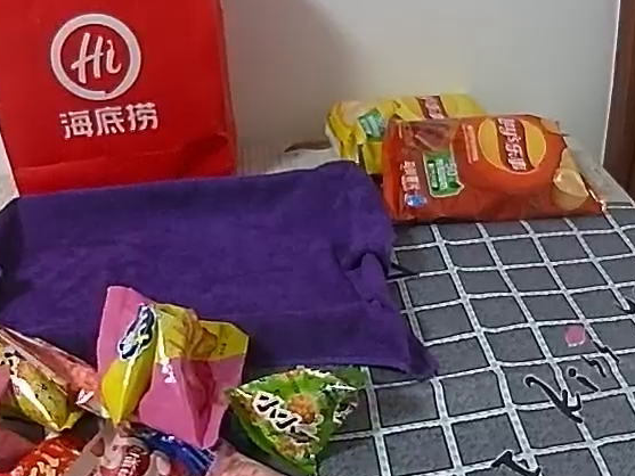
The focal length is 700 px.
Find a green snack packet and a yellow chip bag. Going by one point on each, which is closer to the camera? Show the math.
Green snack packet: pixel (288, 413), depth ≈ 39.4 cm
Yellow chip bag: pixel (358, 125), depth ≈ 67.4 cm
Compare the depths: 39.4 < 67.4
Closer: green snack packet
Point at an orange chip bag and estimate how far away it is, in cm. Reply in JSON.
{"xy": [504, 167], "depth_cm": 60.6}
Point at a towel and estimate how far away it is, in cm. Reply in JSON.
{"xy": [288, 254], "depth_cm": 58.2}
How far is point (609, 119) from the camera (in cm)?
82.4
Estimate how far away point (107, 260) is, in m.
0.59
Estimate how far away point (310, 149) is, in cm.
75.5
